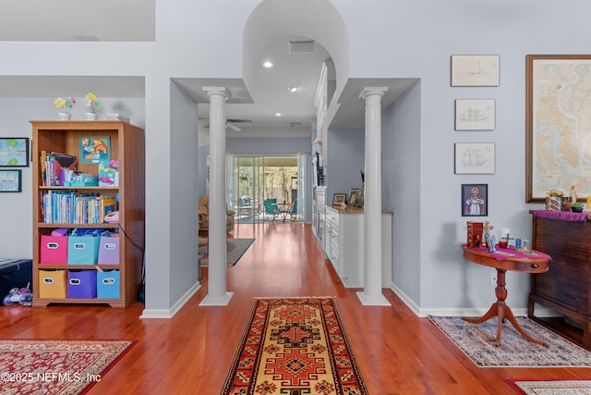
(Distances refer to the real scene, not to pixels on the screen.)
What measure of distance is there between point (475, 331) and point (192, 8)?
3.82 m

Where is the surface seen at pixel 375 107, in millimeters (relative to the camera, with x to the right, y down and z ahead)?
(834, -935, 2949)

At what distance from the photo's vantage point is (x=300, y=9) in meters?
2.83

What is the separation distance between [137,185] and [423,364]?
121 inches

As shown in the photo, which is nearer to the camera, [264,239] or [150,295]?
[150,295]

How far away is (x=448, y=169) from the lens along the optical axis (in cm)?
269

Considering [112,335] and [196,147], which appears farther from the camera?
[196,147]

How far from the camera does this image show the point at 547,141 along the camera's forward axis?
2.63 meters

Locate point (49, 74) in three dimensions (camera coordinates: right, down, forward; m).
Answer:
(-2.30, -1.15, 2.64)

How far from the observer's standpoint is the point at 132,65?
2668 mm

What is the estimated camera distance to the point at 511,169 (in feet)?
8.75

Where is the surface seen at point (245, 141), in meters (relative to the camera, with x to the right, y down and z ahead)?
(-1.69, -1.89, 9.48)

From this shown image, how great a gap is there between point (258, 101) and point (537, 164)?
553 cm

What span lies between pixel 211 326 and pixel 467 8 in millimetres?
3722

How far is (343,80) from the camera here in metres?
2.92

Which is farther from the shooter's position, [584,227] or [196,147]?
[196,147]

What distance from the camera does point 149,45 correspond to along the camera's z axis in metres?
2.66

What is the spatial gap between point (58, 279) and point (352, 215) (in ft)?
10.5

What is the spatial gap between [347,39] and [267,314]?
8.91 feet

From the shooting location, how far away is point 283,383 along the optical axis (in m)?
1.74

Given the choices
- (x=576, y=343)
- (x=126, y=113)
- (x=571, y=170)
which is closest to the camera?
(x=576, y=343)

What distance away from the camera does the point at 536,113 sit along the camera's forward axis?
8.63 feet

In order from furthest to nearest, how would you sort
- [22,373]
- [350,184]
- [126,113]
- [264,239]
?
[264,239]
[350,184]
[126,113]
[22,373]
